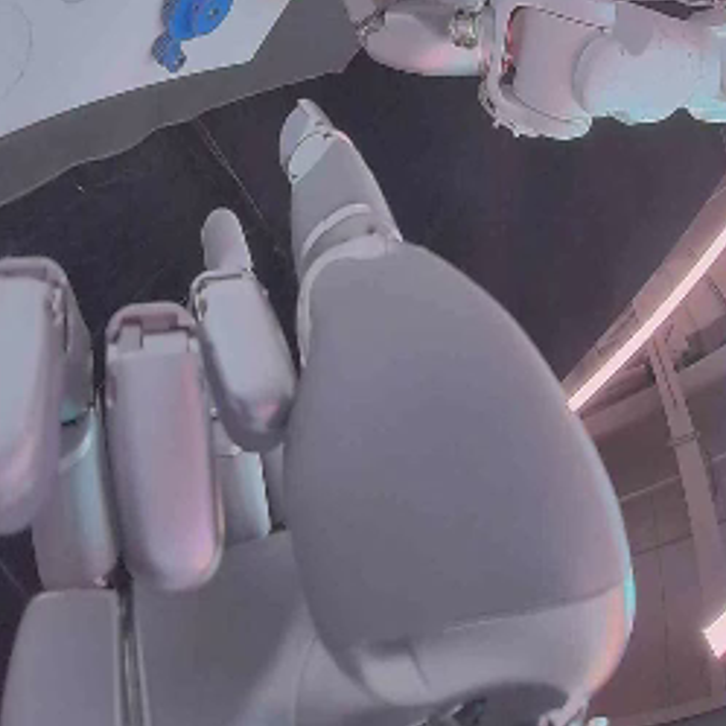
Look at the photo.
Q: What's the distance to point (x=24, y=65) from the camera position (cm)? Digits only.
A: 13.3
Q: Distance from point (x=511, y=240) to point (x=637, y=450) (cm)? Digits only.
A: 215.4
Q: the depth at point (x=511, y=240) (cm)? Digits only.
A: 111.0
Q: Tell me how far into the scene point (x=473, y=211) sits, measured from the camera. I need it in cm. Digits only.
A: 107.0
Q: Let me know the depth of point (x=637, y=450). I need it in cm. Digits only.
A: 242.7
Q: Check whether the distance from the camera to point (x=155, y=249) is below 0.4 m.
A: Nope
